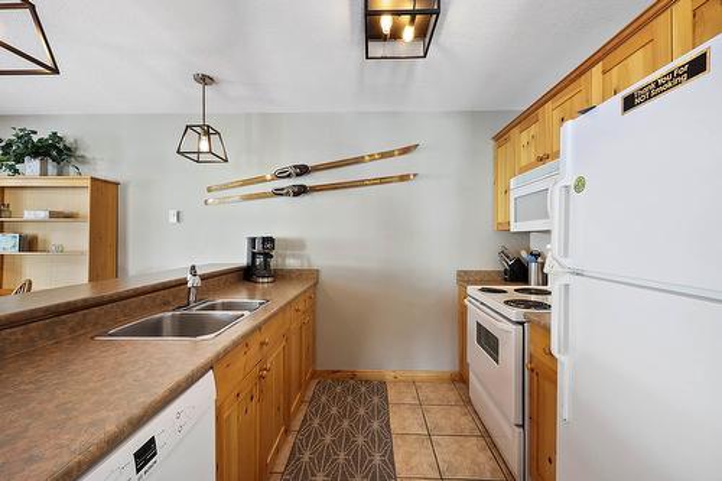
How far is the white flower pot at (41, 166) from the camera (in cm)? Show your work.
Endpoints: (22, 166), (59, 167)
Physical size ≈ 32.7 cm
Size in pixels = sqrt((59 - 22)^2 + (167 - 166)^2) = 37 px
Focal length ≈ 310 px
Distance from the camera = focal length * physical size / size in pixels = 310 * 32.7 / 37 = 274.0 cm
